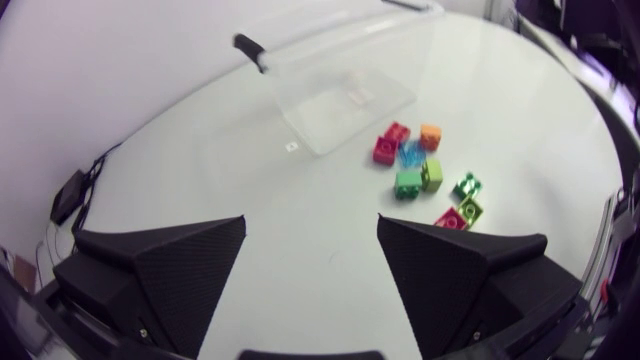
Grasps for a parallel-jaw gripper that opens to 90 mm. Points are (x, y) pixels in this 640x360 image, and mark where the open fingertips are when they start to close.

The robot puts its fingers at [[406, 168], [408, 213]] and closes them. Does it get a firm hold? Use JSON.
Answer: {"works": true}

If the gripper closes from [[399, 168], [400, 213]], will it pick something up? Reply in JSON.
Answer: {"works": true}

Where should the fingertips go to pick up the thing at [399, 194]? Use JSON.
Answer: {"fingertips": [[405, 168], [406, 213]]}

